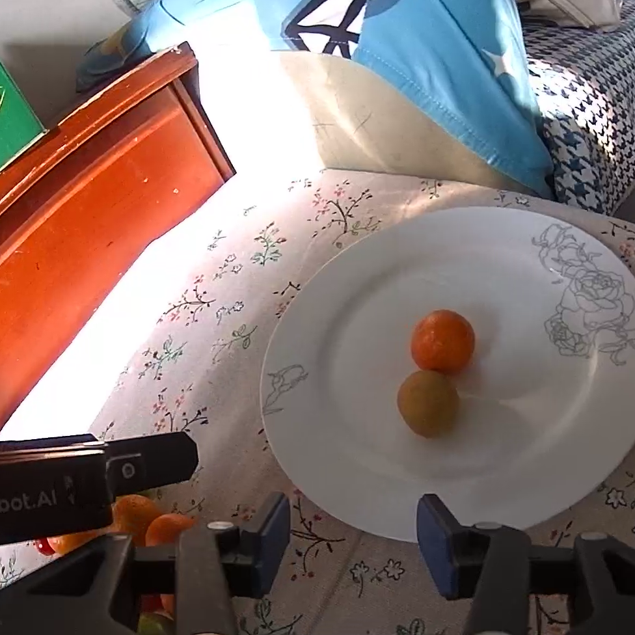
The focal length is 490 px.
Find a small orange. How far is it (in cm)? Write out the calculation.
Pixel: (444, 339)
Endpoints: (412, 335), (474, 346)
Size in the image = √((474 - 412)² + (346 - 335)²) = 63 px
Physical size ≈ 3.0 cm
Depth = focal length × physical size / size in the image = 490 × 3.0 / 63 = 23.3 cm
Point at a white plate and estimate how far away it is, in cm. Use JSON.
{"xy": [556, 389], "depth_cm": 20.8}
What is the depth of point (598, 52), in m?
0.390
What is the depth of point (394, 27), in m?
0.239
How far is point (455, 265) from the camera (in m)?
0.272
